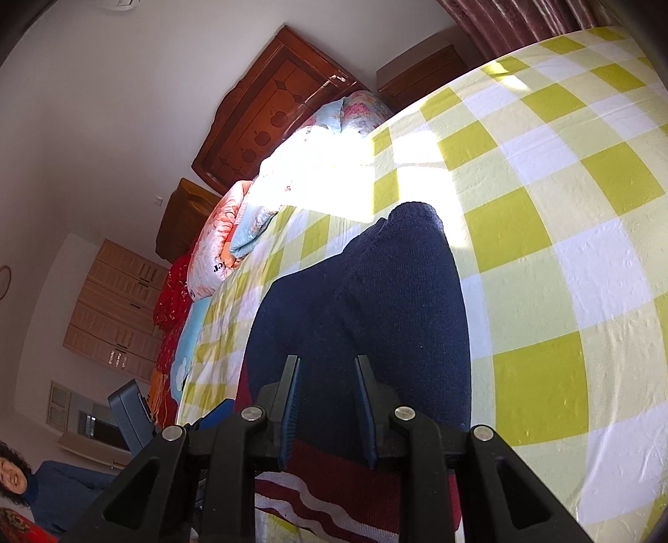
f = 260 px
| closest to lens, pixel (515, 459) or pixel (363, 224) | Pixel (515, 459). |
| camera-nearest of pixel (246, 501) and pixel (469, 295) | Pixel (246, 501). |
| more remote of pixel (212, 252) and pixel (131, 258) | Pixel (131, 258). |
| distance between pixel (515, 459) and pixel (363, 224) | 26 centimetres. |
| pixel (212, 194) depth estimate | 234 centimetres. |
